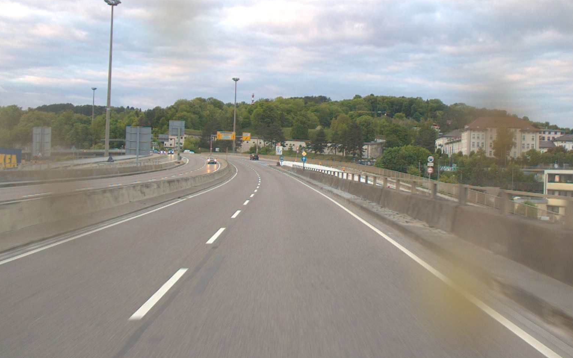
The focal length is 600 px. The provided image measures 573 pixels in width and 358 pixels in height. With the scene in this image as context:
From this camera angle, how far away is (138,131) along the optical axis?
77.7 metres

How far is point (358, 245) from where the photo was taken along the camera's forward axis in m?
11.6

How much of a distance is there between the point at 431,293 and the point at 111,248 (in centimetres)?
629

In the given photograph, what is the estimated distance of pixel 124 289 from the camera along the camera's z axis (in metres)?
7.56

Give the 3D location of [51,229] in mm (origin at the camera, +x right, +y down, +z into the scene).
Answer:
(-5062, 1037, 13154)

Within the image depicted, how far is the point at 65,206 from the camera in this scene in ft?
50.6

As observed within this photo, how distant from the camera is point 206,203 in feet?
80.4

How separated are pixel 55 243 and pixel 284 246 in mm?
4358

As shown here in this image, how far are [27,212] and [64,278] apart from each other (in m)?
5.59

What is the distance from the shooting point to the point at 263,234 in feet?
44.0

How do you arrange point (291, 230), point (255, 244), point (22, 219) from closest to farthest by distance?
point (255, 244) → point (22, 219) → point (291, 230)

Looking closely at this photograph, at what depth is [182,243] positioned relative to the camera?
11.9 meters

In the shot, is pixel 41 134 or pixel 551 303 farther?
pixel 41 134

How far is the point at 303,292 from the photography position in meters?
7.41

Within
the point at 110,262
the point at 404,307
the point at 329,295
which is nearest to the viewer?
the point at 404,307

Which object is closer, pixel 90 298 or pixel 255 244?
pixel 90 298

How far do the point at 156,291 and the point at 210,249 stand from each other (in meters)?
3.56

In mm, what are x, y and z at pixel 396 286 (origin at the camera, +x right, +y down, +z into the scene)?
(1430, 1323, 7803)

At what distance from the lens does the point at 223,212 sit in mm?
19858

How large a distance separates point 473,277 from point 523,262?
2.53 feet

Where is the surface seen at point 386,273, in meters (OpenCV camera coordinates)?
(1.45, 1.31, 8.74)

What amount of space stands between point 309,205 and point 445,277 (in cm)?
1504

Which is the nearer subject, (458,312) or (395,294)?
(458,312)
